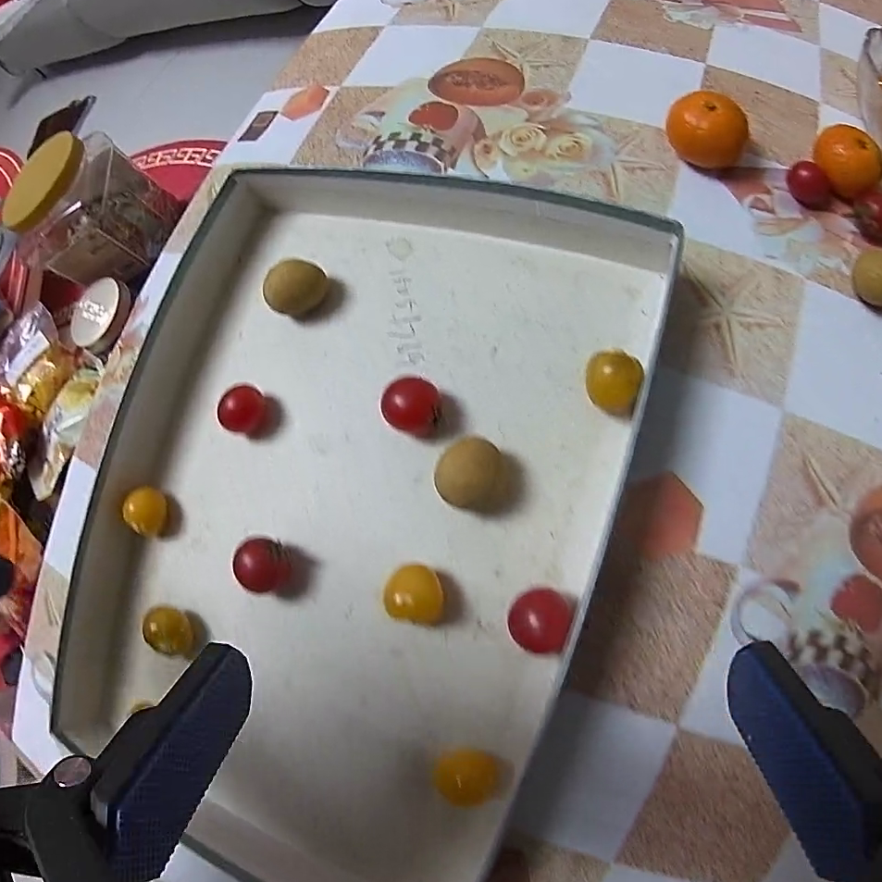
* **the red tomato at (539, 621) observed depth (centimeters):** 18.3
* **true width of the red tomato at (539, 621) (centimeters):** 2.1
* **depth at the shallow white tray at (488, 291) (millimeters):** 225
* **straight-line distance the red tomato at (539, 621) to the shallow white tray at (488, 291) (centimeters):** 13.3
